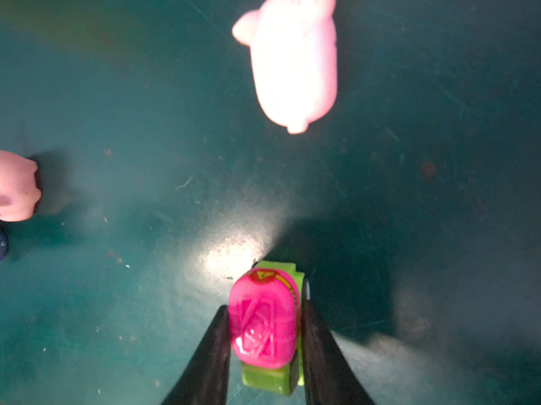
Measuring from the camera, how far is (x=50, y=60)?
0.450 feet

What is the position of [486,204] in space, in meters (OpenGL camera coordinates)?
(0.077, 0.000, -0.085)

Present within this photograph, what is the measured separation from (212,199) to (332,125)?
0.07m

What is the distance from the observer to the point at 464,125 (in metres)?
0.08

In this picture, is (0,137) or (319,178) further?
(0,137)

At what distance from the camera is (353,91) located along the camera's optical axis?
91 mm

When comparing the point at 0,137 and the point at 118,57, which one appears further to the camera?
the point at 0,137

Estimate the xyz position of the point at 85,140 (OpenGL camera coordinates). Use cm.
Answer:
(-11.9, 3.7, -13.9)

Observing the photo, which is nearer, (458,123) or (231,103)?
(458,123)

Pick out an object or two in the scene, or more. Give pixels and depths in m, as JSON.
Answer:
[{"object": "pig", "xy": [292, 63], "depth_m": 0.072}, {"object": "mat", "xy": [110, 105], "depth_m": 0.128}]

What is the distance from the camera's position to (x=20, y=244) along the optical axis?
7.00 inches

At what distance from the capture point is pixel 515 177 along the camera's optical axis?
0.267 ft

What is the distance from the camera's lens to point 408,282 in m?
0.10

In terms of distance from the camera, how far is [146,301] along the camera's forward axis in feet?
0.47

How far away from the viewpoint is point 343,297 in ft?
0.35

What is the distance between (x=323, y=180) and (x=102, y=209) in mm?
140

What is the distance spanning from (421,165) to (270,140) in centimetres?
6.1

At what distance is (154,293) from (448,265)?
0.15m
